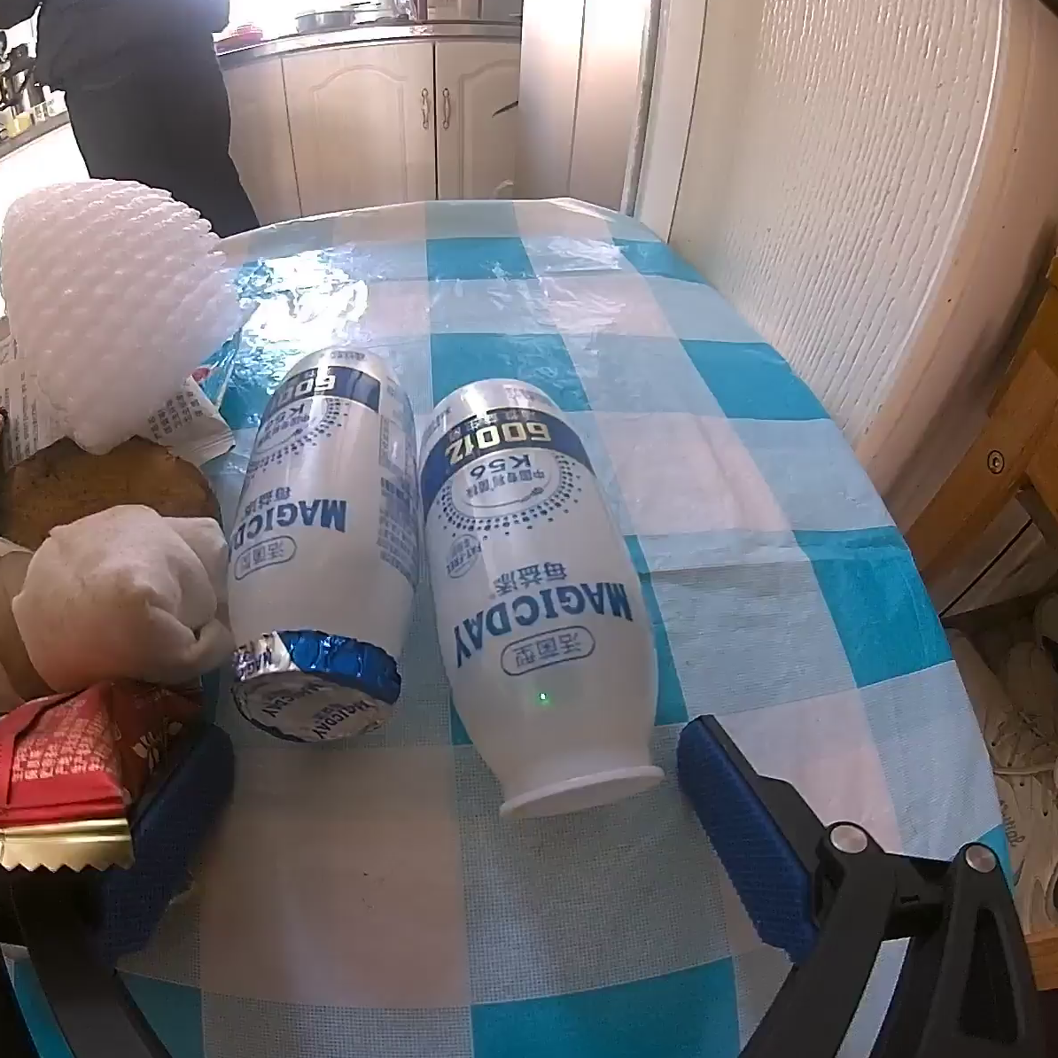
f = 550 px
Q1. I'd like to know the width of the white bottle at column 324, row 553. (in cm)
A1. 3.6 cm.

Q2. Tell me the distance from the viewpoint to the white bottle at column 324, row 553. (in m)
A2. 0.091 m.

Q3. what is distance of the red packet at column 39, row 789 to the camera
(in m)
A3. 0.058 m.

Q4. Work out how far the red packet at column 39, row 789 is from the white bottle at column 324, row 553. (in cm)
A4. 6.2 cm.

